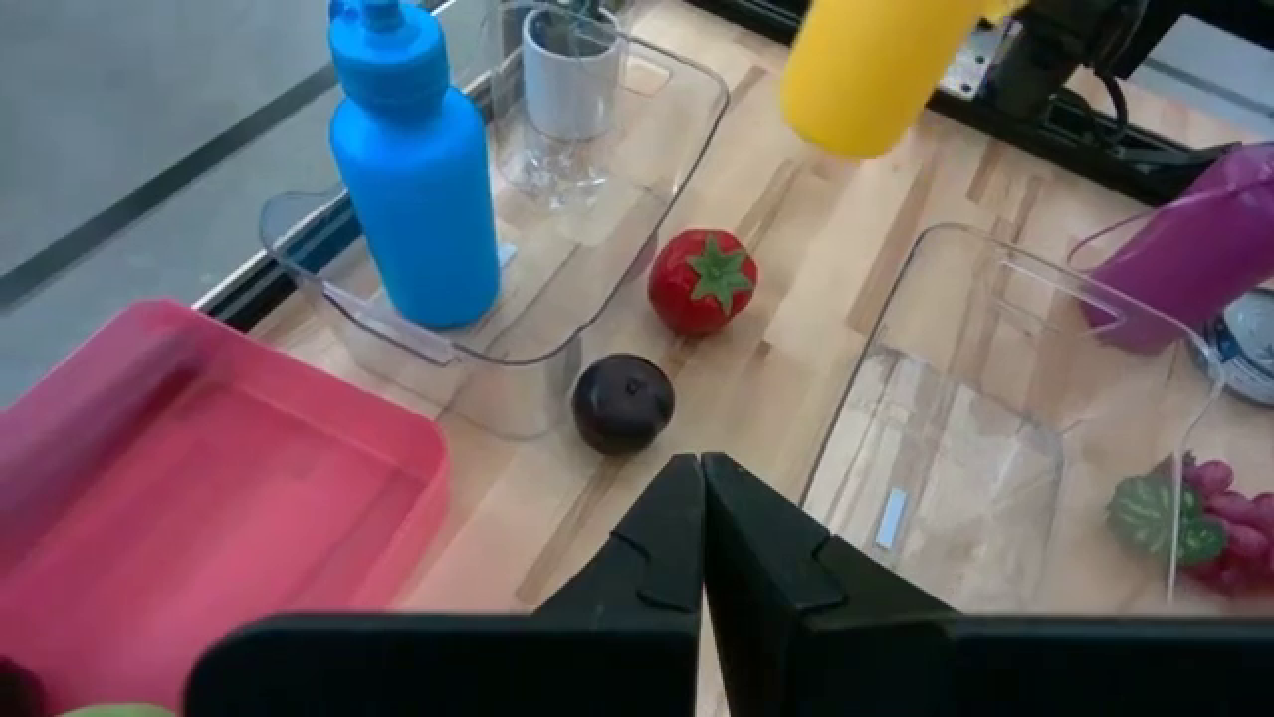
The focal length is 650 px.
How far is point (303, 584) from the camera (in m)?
0.325
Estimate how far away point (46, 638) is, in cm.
29.9
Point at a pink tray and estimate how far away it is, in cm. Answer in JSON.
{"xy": [223, 486], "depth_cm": 34.4}
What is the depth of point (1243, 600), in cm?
37.4
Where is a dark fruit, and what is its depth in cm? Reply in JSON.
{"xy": [622, 401], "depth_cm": 34.6}
